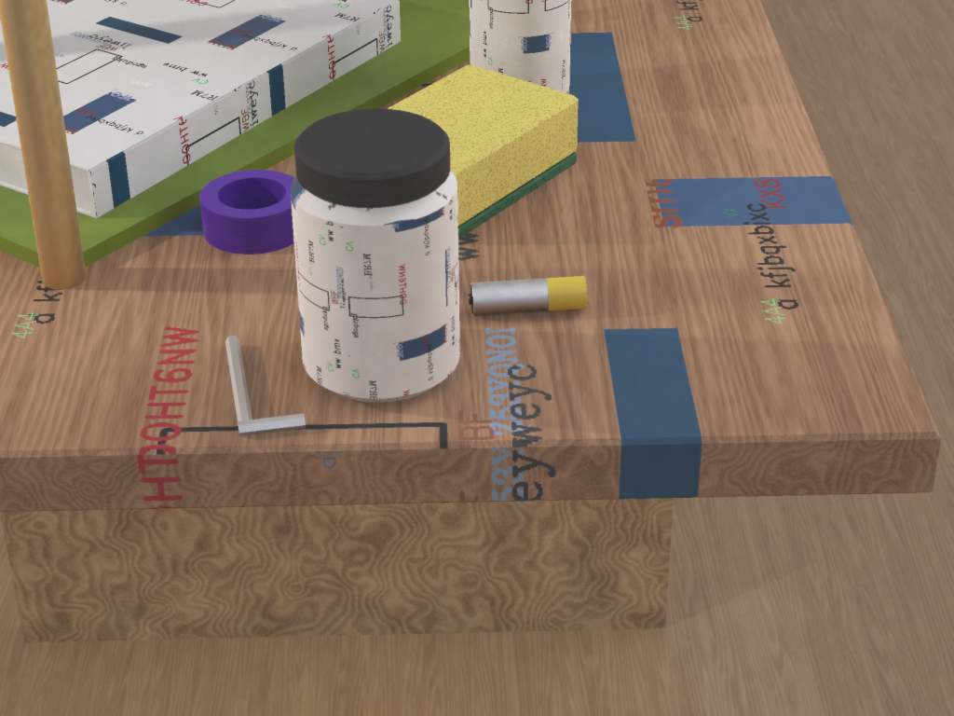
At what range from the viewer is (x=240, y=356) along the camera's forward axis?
0.757m

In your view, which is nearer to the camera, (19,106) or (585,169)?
(19,106)

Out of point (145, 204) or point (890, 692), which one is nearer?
point (145, 204)

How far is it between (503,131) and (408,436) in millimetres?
205

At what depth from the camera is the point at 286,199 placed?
2.762 feet

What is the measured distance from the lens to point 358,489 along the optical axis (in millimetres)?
720

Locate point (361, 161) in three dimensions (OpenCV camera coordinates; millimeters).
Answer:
(-43, -74, 683)

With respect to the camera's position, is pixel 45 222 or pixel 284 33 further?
pixel 284 33

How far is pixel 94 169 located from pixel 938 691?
1.093m

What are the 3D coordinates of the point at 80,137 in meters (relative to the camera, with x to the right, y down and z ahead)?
(-0.190, -0.105, 0.866)

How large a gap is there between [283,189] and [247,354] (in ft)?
0.390

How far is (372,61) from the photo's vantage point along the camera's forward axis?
1.001 m

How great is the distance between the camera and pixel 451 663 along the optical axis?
5.579ft

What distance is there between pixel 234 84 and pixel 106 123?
72 mm

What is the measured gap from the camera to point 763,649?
1713 millimetres

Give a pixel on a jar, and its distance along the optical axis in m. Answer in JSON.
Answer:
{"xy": [376, 254], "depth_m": 0.690}

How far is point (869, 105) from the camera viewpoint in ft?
8.936

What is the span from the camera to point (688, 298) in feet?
2.626
